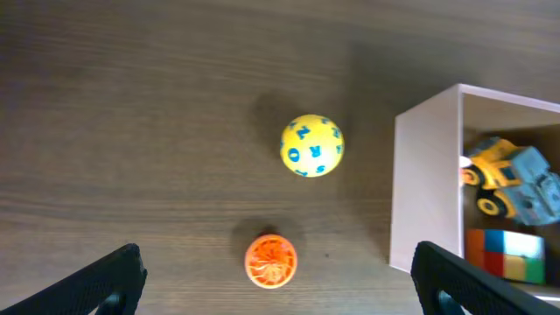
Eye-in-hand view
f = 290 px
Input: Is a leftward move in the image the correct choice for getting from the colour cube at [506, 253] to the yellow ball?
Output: Yes
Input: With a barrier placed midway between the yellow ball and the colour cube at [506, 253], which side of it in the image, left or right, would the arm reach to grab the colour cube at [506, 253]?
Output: Right
